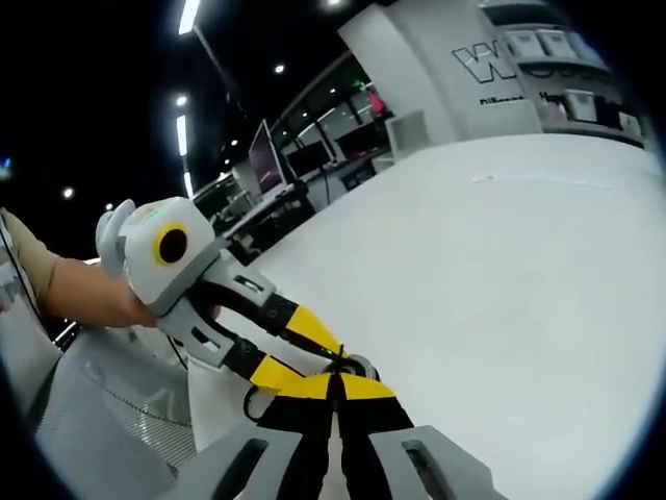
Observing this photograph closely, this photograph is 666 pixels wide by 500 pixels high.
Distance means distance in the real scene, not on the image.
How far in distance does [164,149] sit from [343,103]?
2991mm

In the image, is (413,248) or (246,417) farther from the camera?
(413,248)

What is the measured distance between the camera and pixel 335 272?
0.301 metres

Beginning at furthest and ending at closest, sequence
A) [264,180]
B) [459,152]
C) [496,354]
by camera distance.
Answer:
[264,180] > [459,152] > [496,354]

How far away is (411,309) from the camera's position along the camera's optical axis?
181 millimetres

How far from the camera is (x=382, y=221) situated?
1.243 feet

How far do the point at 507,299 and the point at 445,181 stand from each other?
0.360 metres

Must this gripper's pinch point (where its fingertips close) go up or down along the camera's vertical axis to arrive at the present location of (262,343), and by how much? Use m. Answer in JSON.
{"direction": "down", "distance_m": 0.031}

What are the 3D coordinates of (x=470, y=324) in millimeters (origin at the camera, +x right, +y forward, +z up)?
(100, 137, -45)

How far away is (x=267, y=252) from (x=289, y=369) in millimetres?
474

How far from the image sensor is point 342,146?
9.984 ft

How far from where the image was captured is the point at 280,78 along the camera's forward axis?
98.38 inches

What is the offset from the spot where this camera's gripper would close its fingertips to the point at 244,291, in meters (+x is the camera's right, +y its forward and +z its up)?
(-0.071, 0.025, 0.042)

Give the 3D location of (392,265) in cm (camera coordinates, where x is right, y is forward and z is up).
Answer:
(6.7, 25.2, -0.1)

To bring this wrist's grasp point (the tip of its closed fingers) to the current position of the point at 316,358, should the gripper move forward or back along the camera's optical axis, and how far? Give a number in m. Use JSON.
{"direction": "forward", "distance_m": 0.058}

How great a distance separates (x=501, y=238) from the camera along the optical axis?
19.0 cm

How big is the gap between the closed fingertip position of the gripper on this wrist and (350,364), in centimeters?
1.4

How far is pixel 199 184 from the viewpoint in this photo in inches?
155.08

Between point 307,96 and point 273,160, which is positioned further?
point 307,96

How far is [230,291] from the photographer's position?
0.499 ft

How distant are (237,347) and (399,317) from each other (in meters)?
0.130

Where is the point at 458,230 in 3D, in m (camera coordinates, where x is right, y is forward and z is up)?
(0.153, 0.242, 0.042)

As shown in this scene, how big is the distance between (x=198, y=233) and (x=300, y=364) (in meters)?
0.140

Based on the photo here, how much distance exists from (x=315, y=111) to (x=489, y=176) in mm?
4009

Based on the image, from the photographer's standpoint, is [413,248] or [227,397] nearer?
[227,397]

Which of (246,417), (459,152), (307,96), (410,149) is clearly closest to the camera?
(246,417)

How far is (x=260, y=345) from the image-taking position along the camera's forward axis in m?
0.236
